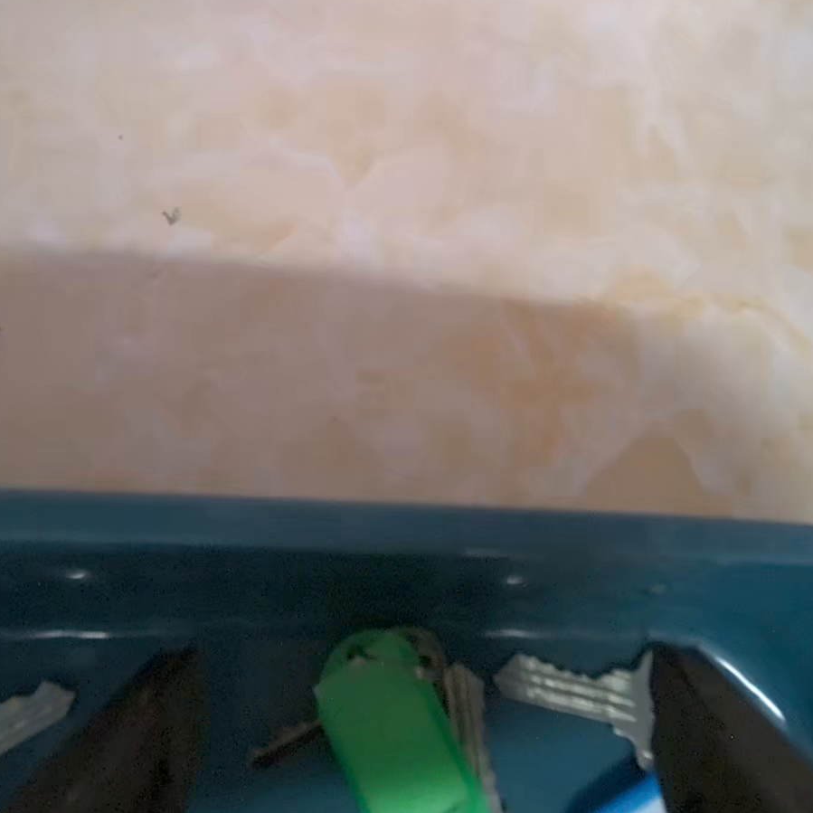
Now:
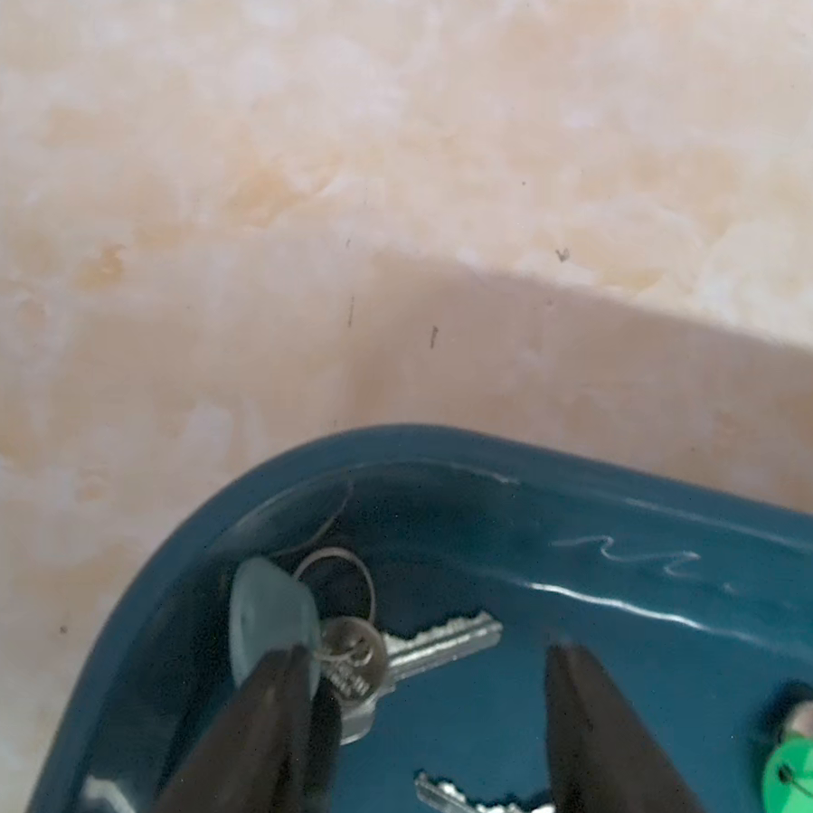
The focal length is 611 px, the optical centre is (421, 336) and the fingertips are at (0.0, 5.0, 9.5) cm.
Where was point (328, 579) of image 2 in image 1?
out of view
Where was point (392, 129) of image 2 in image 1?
out of view
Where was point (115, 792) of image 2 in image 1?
out of view
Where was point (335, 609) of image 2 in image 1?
out of view
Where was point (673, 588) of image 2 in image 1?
[281, 597]
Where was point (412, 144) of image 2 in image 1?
out of view
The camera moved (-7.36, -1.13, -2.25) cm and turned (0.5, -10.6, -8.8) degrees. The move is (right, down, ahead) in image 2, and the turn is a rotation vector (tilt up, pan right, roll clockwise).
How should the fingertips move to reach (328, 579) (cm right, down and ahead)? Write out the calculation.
Same point in image 1: out of view, so can't triangulate
Depth ≈ 15.0 cm
Right of the camera ≈ -2.3 cm
Down from the camera ≈ 5.6 cm
Offset = (right, down, depth) − fingertips = (-2.3, 5.6, 15.0) − (0.0, 5.0, 9.5) = (-2.3, 0.6, 5.5) cm
Between the fingers? no
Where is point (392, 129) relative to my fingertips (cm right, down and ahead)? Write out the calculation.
Same point in image 1: out of view, so can't triangulate
Depth ≈ 19.9 cm
Right of the camera ≈ -1.0 cm
Down from the camera ≈ -6.3 cm
Offset = (right, down, depth) − fingertips = (-1.0, -6.3, 19.9) − (0.0, 5.0, 9.5) = (-1.0, -11.3, 10.4) cm
Between the fingers? no
